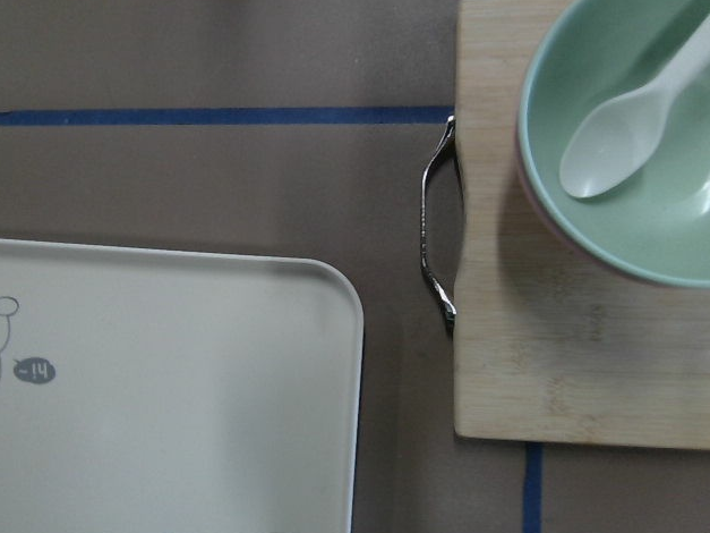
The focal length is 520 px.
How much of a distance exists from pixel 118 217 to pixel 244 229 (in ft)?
0.266

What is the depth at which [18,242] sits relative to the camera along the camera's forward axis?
1.061 ft

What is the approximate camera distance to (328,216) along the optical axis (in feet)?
0.987

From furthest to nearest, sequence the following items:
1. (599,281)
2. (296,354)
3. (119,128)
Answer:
1. (119,128)
2. (296,354)
3. (599,281)

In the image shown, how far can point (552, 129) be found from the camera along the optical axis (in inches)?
9.49

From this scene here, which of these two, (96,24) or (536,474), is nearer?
(536,474)

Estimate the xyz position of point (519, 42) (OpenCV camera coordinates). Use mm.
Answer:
(86, -117, 273)

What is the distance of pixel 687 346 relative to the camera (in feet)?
0.866

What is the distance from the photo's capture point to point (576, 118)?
247mm

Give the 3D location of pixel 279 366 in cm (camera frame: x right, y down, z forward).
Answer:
(-4.3, 5.7, 30.0)

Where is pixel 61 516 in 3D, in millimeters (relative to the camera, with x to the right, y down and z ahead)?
(-176, 150, 314)

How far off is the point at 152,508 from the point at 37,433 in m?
0.086

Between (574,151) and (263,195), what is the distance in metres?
0.169

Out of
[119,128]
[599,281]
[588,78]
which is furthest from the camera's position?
[119,128]

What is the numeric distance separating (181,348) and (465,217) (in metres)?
0.180

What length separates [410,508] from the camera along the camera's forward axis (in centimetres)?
28.6

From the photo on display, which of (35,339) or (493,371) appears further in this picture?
(35,339)

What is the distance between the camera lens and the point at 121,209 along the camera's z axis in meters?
0.321

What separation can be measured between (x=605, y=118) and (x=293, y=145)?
0.540 feet

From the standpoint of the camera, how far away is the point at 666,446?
264mm

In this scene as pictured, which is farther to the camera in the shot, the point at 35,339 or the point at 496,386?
the point at 35,339

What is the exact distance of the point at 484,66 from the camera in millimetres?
279
